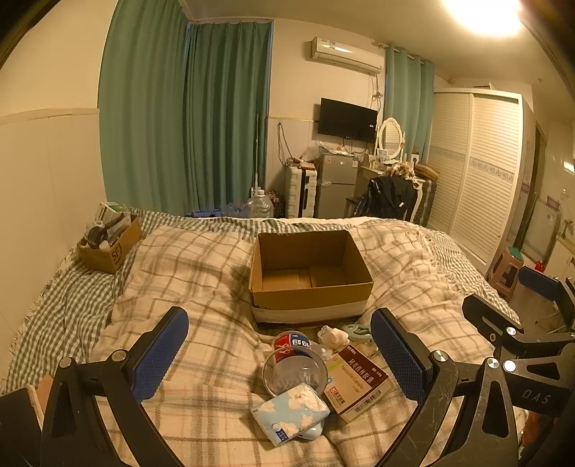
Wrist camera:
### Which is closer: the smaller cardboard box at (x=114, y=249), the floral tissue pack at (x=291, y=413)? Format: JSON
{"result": "floral tissue pack"}

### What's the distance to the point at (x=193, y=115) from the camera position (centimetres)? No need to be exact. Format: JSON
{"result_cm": 199}

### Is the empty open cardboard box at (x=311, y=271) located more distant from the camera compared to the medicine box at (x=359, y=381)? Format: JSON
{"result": true}

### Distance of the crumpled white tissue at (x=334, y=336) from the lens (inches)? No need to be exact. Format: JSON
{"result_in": 12}

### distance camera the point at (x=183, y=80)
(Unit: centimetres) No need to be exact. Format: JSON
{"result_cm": 171}

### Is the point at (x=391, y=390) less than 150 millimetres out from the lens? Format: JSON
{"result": false}

